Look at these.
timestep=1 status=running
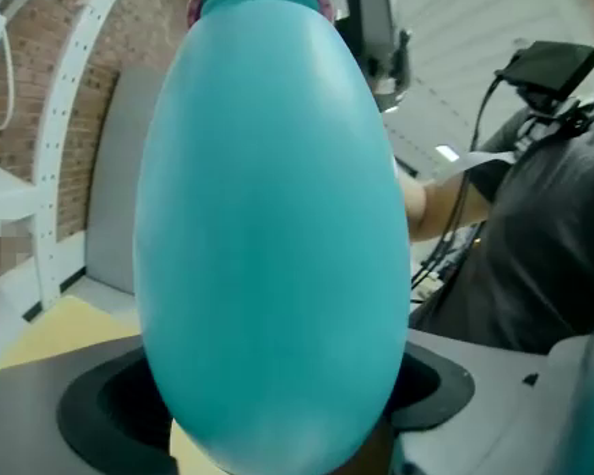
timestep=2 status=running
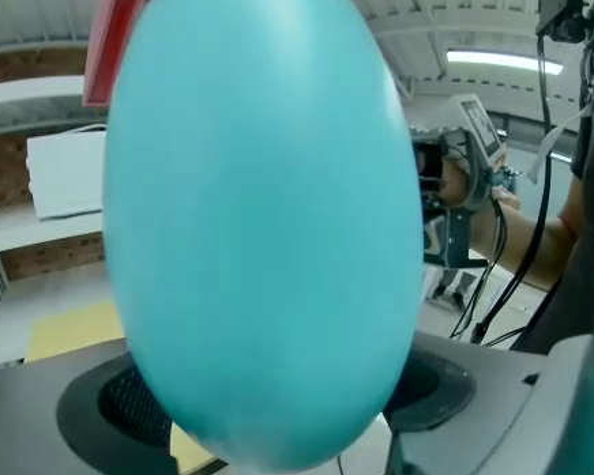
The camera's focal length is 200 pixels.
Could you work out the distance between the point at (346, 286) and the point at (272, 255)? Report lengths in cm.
2.1
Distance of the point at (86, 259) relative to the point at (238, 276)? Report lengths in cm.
153.4
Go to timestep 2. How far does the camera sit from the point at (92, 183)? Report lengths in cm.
44.3
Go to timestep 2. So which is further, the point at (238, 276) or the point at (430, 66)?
point at (430, 66)
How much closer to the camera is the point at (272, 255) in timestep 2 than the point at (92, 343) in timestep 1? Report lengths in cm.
25.0
